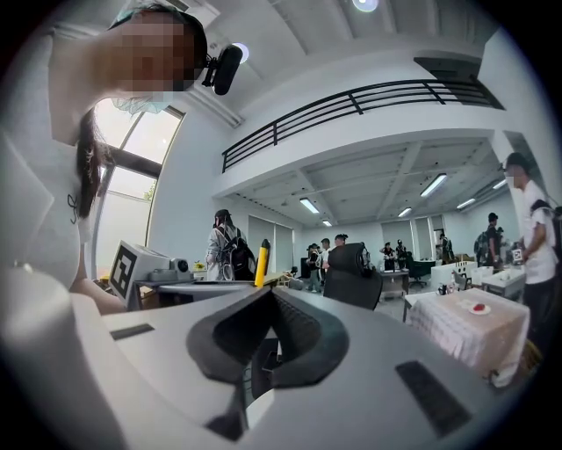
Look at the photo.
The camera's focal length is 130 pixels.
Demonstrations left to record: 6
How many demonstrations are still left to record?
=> There are 6 demonstrations left to record.
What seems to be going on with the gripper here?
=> Someone demonstrating or trying out the gripper
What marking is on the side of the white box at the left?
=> A black-and-white square marker
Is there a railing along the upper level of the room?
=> Yes, a dark one
What depth does the camera see the spot near (x=261, y=262) at? Reply in plain English.
=> That's 0.14 metres.
